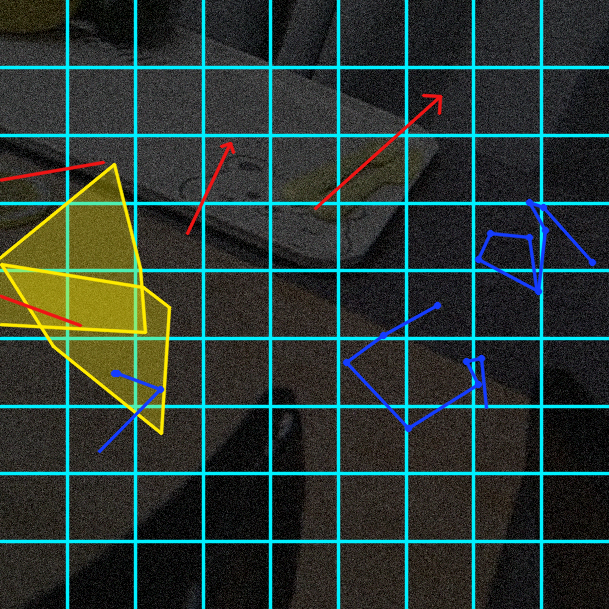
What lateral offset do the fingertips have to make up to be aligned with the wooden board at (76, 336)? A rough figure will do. Left: 147 mm
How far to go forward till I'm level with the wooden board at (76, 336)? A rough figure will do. 219 mm
